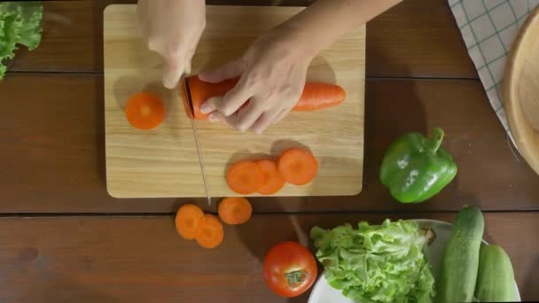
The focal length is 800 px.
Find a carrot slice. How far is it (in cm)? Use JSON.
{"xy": [298, 166], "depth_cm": 99.5}
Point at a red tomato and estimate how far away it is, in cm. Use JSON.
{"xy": [290, 269], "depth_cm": 97.0}
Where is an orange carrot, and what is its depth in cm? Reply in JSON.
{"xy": [305, 102], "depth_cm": 98.1}
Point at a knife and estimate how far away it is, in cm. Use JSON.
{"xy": [197, 140], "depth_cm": 99.1}
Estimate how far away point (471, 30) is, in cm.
103.6
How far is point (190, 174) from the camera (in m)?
0.998
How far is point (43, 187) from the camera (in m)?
0.993
